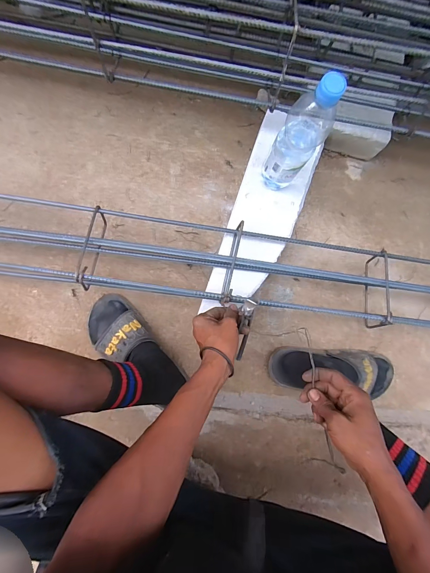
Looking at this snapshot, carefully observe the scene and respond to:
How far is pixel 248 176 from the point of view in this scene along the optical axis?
1.929ft

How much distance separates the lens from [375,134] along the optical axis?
2.042 ft

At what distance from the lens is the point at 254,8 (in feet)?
1.477

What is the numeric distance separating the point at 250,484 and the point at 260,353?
260 millimetres

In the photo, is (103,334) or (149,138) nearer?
(103,334)

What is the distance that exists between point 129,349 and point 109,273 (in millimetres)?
177

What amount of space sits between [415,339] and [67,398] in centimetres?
71.9

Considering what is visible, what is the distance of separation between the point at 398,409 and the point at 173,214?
0.662 meters

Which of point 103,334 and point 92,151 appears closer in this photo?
point 103,334

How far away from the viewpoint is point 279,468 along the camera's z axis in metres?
0.591

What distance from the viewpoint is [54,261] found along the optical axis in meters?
0.593

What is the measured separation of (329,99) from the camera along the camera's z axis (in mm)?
361

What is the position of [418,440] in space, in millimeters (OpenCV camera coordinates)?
(448, 340, 633)

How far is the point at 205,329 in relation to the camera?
1.411 ft

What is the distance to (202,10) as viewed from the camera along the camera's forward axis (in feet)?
1.575

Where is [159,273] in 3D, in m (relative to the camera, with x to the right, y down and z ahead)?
(-0.118, -0.028, 0.616)

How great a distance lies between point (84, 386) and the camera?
0.361 metres

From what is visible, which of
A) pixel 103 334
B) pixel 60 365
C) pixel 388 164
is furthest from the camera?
pixel 388 164

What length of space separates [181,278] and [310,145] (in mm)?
345

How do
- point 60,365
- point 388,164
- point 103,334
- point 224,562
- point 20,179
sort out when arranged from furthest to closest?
point 388,164
point 20,179
point 103,334
point 60,365
point 224,562

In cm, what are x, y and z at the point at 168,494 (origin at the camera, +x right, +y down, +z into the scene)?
(-4.9, 22.2, 30.6)

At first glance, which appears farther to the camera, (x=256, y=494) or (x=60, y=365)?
(x=256, y=494)

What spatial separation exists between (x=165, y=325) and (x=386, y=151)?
681 mm
